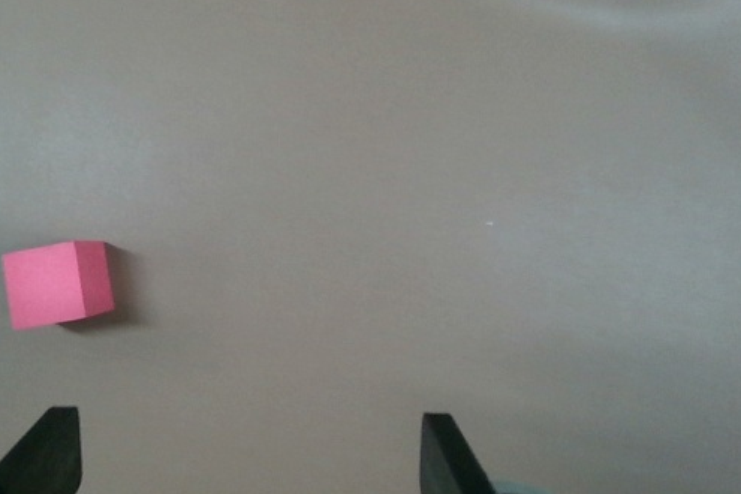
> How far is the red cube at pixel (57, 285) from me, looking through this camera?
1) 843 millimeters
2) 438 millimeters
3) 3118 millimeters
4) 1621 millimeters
2
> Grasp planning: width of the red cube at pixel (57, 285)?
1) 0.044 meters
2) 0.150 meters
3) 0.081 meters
3
